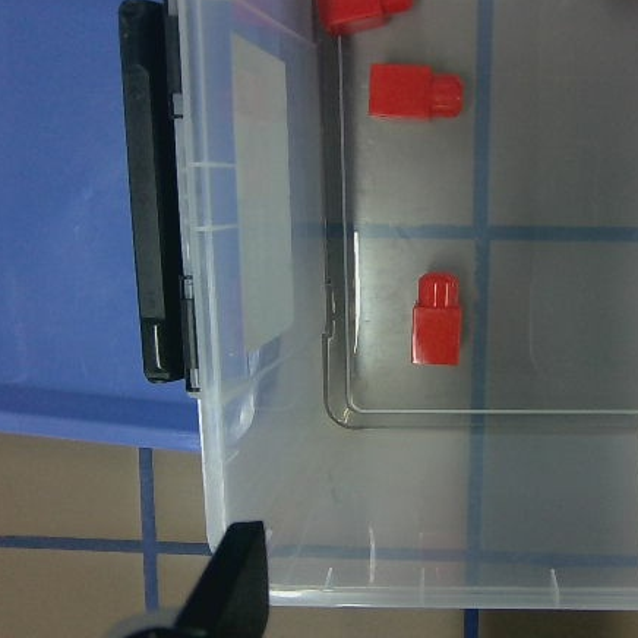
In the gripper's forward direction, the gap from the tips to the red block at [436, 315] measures 27 centimeters.
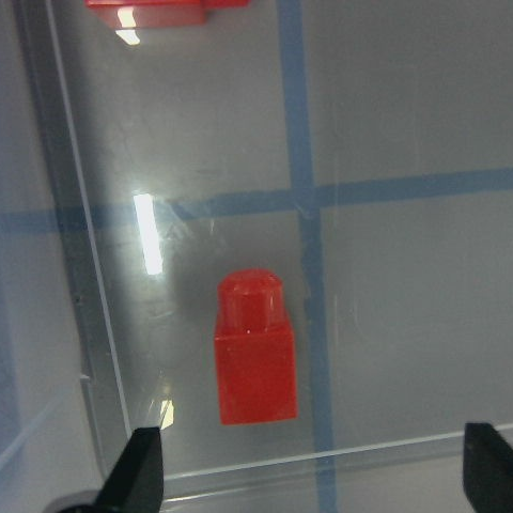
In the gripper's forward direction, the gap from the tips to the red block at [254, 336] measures 3 centimeters.
